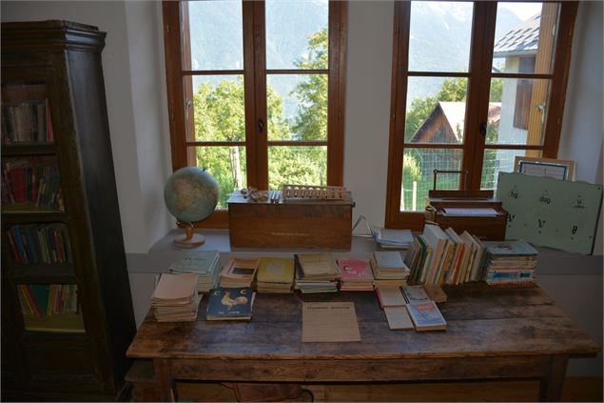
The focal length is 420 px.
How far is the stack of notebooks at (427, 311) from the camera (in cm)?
187.2
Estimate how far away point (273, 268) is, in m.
2.170
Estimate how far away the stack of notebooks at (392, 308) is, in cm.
192.5
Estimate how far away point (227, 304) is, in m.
1.922
